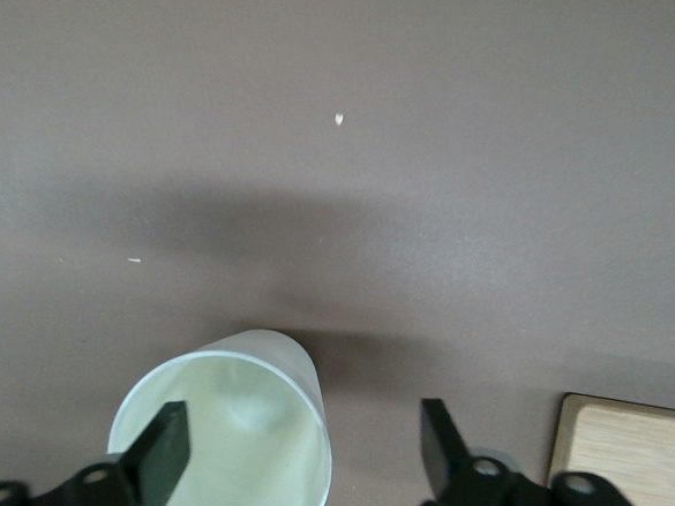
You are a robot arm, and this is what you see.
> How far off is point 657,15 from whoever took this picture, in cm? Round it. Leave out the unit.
22
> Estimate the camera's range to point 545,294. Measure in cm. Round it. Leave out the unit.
23
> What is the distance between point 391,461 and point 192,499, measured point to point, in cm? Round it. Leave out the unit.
10
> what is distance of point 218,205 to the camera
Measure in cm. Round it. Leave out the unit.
23
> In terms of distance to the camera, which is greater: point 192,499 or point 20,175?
point 20,175
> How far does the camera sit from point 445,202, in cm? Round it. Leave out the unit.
22
